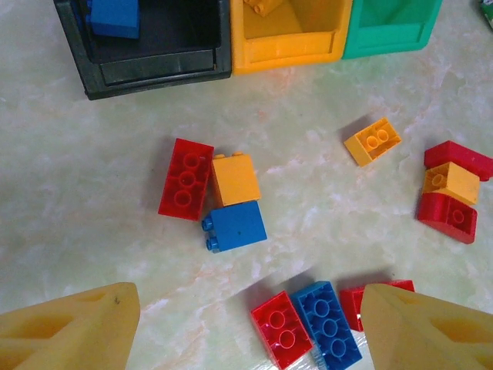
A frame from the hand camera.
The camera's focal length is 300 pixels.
- Does a 2 cm opening suffice to grasp the orange block at (x=235, y=179) across its width? Return a boolean.
- false
- What's the distance from my viewpoint to the orange square at (x=451, y=183), in cm?
- Roughly 30.0 cm from the viewpoint.
- I need the actual distance from the orange square at (x=451, y=183) to the table at (x=93, y=232), not the on-screen one. Give it in cm.
- Straight line: 33.3 cm.
- What's the straight distance from the blue block at (x=235, y=225) over to the orange block at (x=235, y=179), in cm?
- It comes to 3.6 cm.
